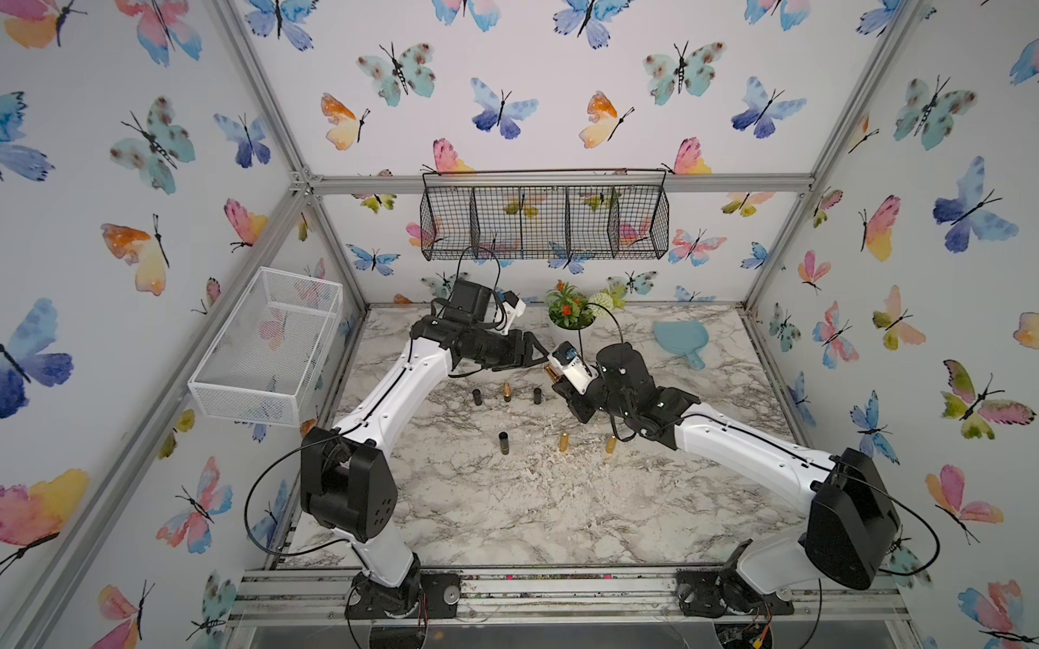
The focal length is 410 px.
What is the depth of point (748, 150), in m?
0.908
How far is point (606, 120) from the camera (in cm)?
86.8
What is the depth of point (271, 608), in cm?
74.6
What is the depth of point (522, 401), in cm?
102.4
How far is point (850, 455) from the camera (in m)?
0.461
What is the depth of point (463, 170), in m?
0.952
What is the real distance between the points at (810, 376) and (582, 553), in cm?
73.1
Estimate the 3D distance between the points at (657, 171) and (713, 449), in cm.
68.5
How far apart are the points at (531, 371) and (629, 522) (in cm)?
43.1
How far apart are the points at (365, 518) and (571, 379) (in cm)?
38.6
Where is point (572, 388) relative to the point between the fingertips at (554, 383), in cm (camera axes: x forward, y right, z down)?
-9.4, 2.6, -0.1
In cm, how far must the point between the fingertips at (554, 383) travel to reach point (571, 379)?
10.3
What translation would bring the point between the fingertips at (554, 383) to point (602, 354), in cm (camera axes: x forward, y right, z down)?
-16.5, 6.7, -6.3
